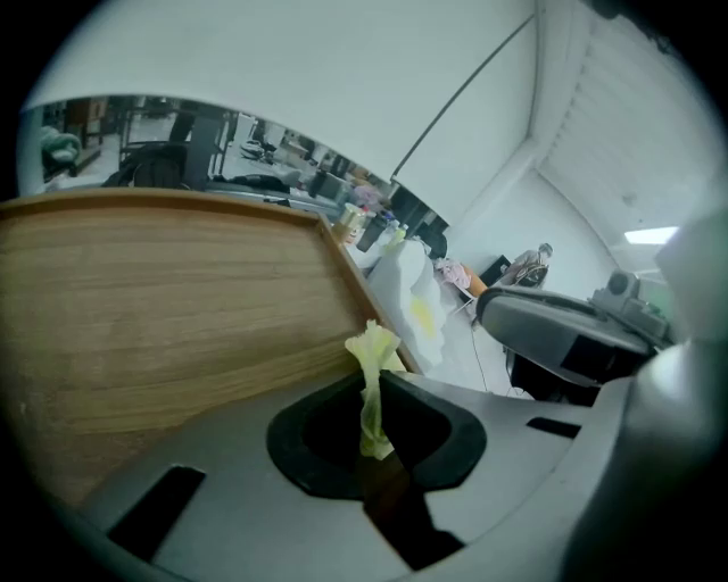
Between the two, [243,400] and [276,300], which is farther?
[276,300]

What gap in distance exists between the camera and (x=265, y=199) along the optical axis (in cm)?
61.3

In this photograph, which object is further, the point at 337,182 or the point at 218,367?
the point at 337,182

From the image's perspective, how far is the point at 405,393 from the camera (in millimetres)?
75

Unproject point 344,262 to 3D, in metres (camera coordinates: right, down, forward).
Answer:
(-0.024, -0.027, 0.168)

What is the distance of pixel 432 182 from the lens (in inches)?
43.27

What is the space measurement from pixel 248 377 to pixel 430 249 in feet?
6.219

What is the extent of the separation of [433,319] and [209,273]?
1.244 metres

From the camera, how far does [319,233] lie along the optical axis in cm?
19.4

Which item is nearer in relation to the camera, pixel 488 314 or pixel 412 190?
pixel 488 314

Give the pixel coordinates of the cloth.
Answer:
(371, 374)

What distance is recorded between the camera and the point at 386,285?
888 mm

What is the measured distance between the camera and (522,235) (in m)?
2.175

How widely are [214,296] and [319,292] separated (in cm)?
7.7

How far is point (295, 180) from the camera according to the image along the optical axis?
968 mm

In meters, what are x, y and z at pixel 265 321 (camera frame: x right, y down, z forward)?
(-0.066, 0.021, 0.100)

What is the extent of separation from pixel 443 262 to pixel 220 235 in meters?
1.744

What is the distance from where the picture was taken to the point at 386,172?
77.0 centimetres
